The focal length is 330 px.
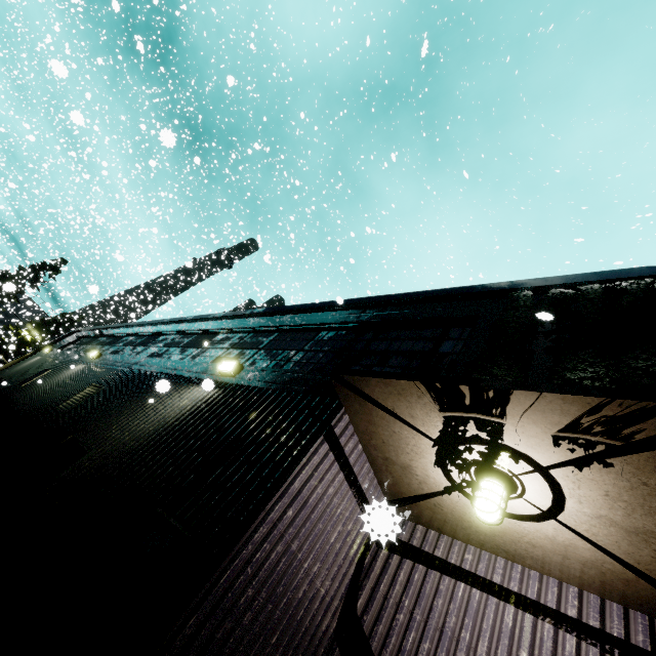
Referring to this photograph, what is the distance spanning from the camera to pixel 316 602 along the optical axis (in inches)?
138

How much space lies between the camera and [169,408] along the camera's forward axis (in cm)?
577

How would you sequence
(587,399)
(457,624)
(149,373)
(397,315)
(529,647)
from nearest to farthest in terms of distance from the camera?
(587,399)
(529,647)
(457,624)
(397,315)
(149,373)

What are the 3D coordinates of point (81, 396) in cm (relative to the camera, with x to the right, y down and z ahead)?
(-629, 174, 838)

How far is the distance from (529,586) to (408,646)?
1.40 metres

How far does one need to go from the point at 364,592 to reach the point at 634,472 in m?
3.23

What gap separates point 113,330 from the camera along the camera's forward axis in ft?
53.9

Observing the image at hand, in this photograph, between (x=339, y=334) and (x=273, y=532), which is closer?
(x=273, y=532)

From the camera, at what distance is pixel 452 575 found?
3.77m

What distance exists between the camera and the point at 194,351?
28.7 ft

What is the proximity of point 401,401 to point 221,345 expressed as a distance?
19.8 feet

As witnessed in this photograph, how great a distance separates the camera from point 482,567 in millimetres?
3736

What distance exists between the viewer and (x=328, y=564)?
3666 mm

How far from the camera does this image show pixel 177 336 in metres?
10.9

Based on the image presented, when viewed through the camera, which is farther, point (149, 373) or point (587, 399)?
point (149, 373)

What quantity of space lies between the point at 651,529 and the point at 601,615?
1314 mm

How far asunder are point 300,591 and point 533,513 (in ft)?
7.94

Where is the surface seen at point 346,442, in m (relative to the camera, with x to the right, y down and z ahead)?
(0.23, 1.38, 3.97)

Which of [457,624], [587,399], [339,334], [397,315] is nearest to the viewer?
[587,399]

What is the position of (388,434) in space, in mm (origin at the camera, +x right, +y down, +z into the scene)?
(690, 1201, 3713)

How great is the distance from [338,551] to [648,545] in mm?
2827

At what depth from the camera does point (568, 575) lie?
3268 mm
